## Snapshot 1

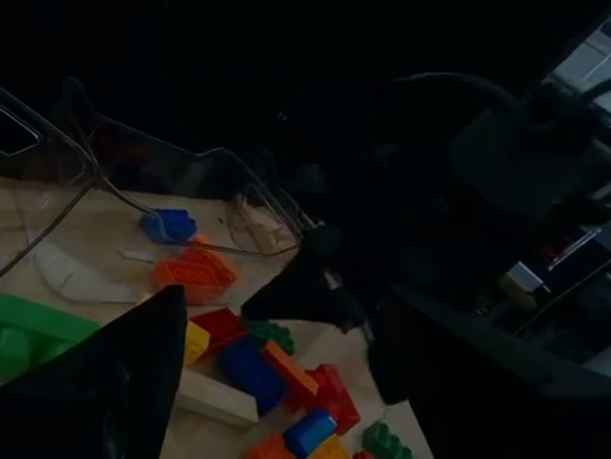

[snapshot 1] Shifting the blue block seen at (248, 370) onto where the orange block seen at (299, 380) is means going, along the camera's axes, 0.046 meters to the right, 0.013 meters down and 0.011 meters forward.
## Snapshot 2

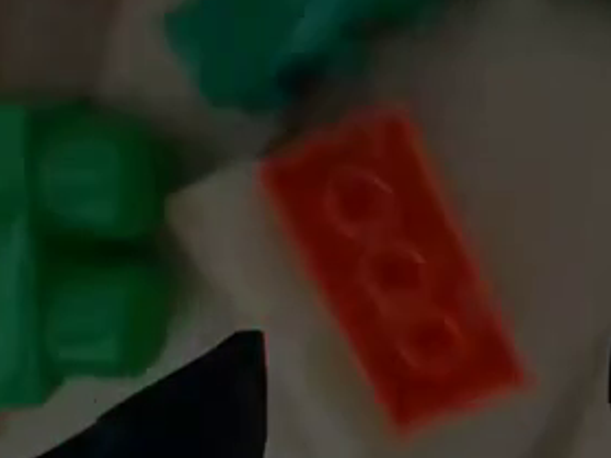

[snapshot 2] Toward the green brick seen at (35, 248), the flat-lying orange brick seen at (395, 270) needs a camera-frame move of 0.067 meters to the left, 0.004 meters up and 0.010 meters back.
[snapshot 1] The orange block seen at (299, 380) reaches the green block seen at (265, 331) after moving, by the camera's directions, 0.029 meters to the left, 0.033 meters up and 0.051 meters forward.
